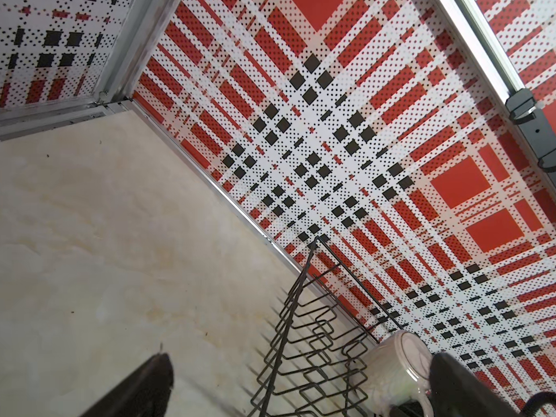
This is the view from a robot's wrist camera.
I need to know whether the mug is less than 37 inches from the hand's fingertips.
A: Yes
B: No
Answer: A: Yes
